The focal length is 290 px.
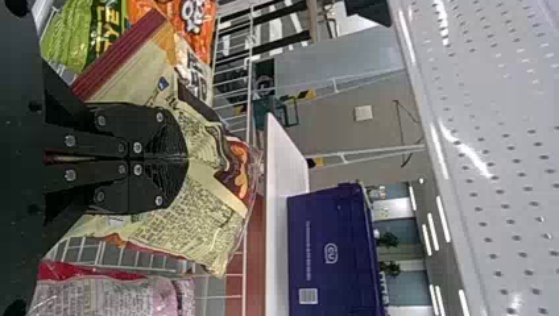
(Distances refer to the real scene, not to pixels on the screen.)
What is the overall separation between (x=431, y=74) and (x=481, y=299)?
27.2 centimetres

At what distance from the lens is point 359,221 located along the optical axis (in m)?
1.082

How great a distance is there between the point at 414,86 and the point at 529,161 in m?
0.155

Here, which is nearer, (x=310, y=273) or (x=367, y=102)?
(x=310, y=273)

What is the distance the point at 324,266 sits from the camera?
3.529 ft

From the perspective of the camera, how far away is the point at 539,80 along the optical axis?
13.25 inches

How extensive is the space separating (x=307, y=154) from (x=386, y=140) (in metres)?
0.627

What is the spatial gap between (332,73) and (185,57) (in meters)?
1.919

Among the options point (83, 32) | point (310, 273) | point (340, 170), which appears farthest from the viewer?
point (340, 170)

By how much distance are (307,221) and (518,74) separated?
929 mm

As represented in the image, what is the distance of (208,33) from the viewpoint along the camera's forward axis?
48.9 centimetres

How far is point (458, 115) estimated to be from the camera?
35.1 centimetres

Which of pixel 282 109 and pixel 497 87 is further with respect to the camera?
pixel 282 109

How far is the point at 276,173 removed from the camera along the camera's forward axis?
47.05 inches

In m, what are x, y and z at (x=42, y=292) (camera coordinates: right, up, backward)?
(-0.172, -0.098, -0.203)

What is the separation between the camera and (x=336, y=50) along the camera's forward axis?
7.308 feet

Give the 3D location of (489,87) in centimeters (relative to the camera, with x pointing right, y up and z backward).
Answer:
(25.5, 8.6, -35.1)

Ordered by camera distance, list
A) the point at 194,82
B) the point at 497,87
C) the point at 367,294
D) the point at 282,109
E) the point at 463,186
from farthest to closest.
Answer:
the point at 282,109
the point at 367,294
the point at 194,82
the point at 497,87
the point at 463,186

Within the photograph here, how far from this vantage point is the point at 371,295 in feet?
3.176

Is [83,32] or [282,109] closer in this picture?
[83,32]

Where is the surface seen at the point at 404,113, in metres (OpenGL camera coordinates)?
(0.909, 0.325, -2.158)

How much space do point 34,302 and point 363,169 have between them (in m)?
2.425

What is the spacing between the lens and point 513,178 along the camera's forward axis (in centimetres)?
30.7
